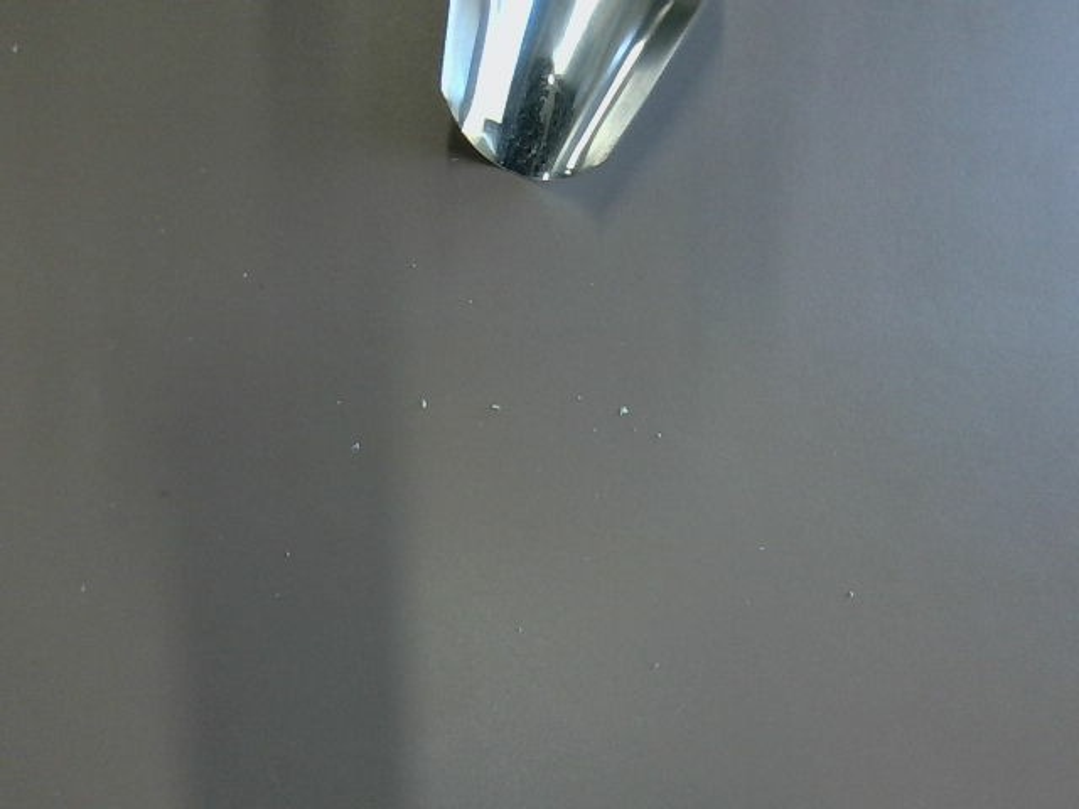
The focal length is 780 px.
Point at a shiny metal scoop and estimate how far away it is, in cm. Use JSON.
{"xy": [548, 80], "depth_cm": 29.2}
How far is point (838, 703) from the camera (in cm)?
32.7
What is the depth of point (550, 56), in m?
0.291
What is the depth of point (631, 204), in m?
0.313
